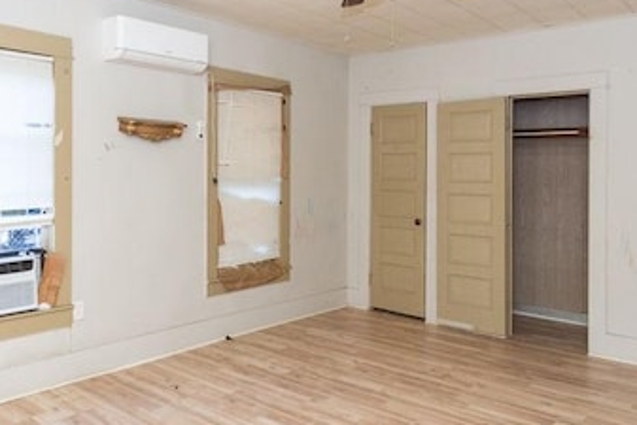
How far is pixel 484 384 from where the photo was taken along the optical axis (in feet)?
13.8

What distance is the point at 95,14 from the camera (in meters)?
3.88

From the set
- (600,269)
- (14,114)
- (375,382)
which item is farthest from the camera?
(600,269)

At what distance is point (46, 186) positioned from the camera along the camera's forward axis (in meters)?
3.69

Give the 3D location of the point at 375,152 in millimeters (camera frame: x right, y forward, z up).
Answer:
(575, 6116, 644)

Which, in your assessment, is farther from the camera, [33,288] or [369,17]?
[369,17]

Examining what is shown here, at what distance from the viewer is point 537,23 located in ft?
15.9

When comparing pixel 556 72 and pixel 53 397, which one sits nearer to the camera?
pixel 53 397

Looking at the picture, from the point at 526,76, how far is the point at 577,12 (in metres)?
0.74

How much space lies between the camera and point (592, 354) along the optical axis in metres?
4.95

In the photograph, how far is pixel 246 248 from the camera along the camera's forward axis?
524 centimetres

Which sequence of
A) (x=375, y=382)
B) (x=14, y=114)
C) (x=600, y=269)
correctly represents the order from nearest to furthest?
(x=14, y=114) < (x=375, y=382) < (x=600, y=269)

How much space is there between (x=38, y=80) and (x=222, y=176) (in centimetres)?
173

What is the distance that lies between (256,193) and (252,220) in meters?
0.24

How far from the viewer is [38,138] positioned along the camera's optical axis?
3.64m

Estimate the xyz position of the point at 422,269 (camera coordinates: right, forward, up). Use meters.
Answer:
(1.00, 5.87, -0.53)

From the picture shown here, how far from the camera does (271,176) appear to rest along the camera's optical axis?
541 cm

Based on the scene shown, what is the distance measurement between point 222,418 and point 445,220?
3.01 m

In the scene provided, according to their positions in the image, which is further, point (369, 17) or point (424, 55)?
point (424, 55)

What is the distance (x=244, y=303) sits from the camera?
5.24m

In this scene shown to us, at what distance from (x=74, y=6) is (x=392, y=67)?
3205 millimetres

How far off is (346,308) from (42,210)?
11.4ft

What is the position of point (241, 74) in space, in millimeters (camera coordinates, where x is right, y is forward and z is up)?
(-681, 4992, 1207)
